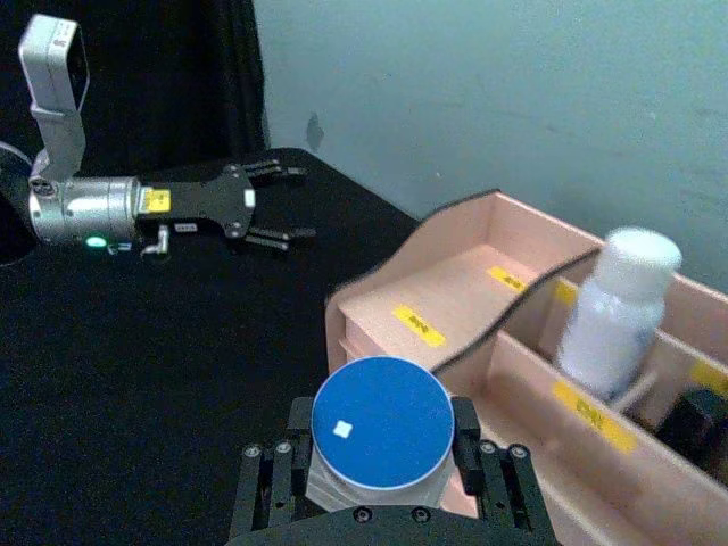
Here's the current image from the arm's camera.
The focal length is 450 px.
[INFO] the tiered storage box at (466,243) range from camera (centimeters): 42
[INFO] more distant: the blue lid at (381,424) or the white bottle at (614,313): white bottle
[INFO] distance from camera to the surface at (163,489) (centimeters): 32
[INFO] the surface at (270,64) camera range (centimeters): 90
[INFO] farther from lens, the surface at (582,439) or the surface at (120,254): surface at (120,254)
